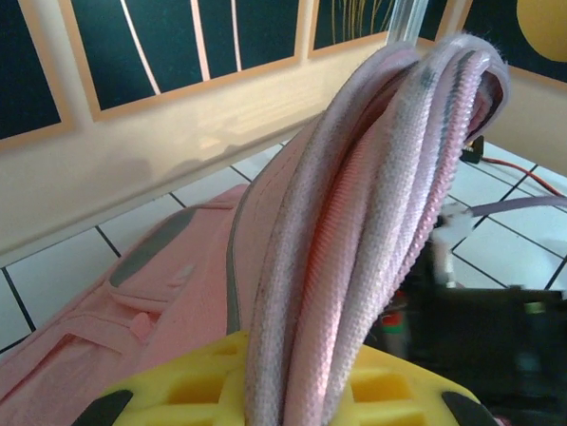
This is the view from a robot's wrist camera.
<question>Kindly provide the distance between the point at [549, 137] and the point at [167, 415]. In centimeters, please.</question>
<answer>75.9 centimeters</answer>
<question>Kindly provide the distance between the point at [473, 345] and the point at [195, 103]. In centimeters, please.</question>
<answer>44.2 centimeters</answer>
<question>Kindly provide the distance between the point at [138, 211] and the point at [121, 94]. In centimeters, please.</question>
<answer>13.9 centimeters</answer>
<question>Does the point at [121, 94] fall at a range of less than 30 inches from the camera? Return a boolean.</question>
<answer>True</answer>
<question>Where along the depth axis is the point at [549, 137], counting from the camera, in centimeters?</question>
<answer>63.7 centimeters</answer>
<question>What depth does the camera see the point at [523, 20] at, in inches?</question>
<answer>23.8 inches</answer>
